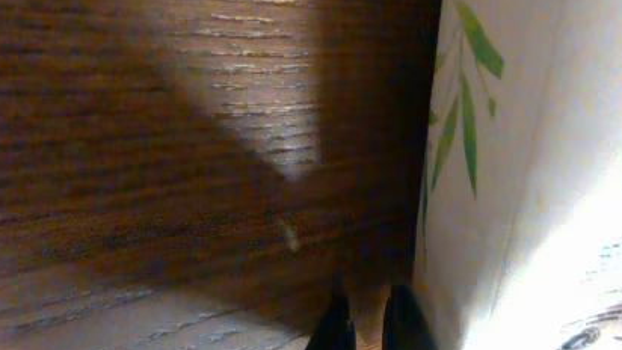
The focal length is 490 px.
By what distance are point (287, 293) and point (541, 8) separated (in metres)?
0.063

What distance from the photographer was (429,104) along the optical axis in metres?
0.088

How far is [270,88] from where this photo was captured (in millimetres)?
71

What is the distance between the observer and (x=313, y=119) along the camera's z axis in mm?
77

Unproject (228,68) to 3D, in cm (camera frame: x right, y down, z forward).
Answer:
(-1.1, -1.4, 6.6)

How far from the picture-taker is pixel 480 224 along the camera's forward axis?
0.240 feet

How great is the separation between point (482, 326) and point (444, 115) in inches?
1.44

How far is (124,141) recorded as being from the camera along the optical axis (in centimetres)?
6.4

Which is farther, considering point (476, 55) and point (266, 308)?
point (266, 308)

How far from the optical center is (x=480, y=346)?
85 millimetres

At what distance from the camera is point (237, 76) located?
6.7 cm

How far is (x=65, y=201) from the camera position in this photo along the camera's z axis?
0.064 m

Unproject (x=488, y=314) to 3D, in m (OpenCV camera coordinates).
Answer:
(0.029, 0.023, 0.080)

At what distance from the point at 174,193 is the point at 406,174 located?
0.044 m

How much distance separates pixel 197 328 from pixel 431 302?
0.134ft

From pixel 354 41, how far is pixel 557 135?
0.107 feet

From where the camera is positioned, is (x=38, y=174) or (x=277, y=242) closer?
(x=38, y=174)

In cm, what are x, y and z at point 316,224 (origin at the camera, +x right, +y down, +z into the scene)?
(0.1, 0.8, 8.7)

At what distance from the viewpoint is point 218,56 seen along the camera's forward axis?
6.5 cm

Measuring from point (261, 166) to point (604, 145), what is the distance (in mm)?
48
